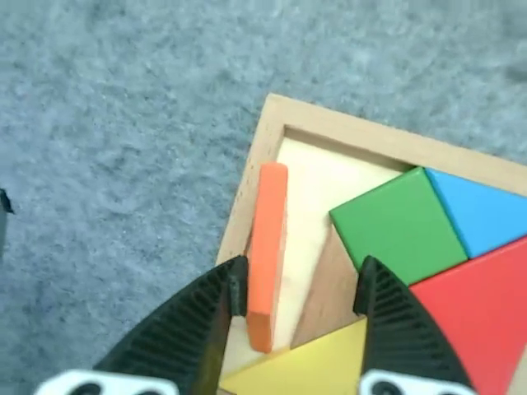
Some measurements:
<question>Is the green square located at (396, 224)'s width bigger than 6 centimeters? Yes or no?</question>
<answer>no</answer>
